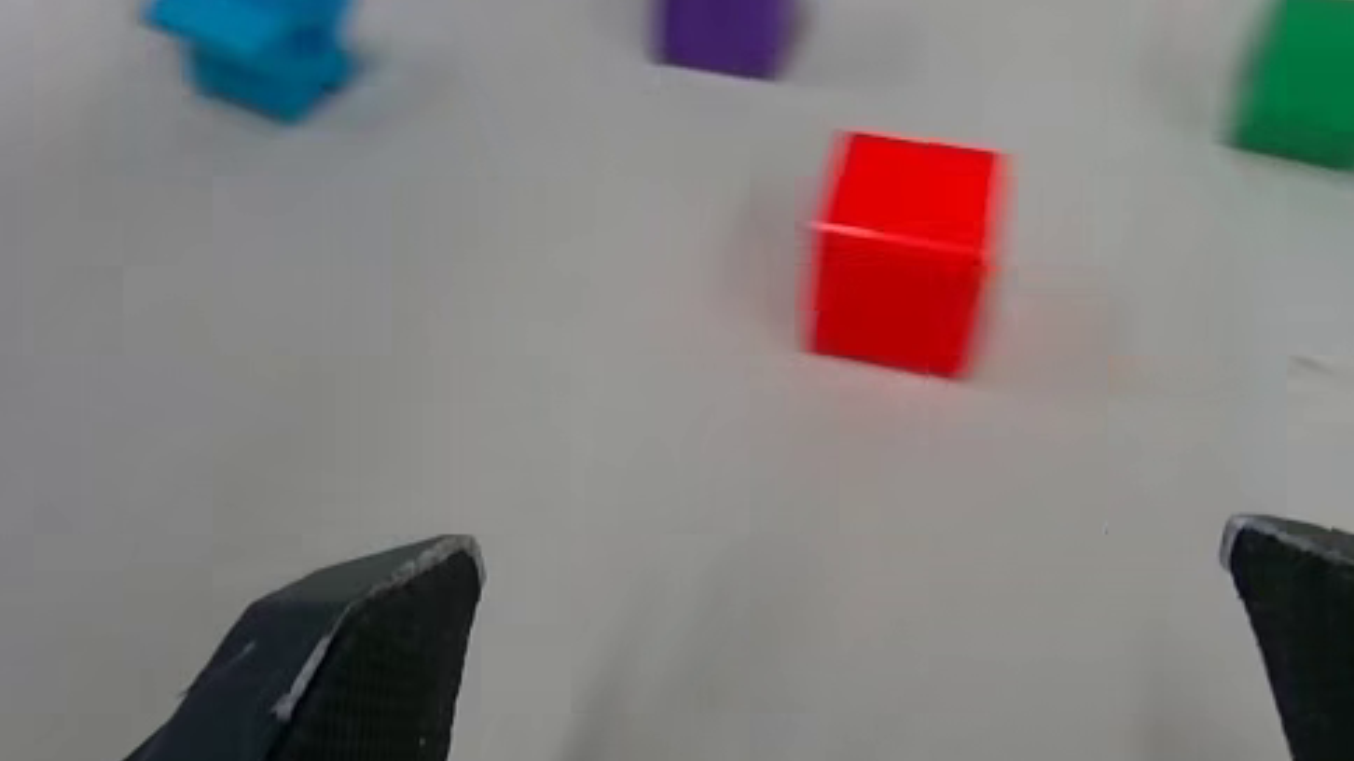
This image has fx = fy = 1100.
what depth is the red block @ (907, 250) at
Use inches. The red block @ (907, 250) sits about 7.1 inches away.
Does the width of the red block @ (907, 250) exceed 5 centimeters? No
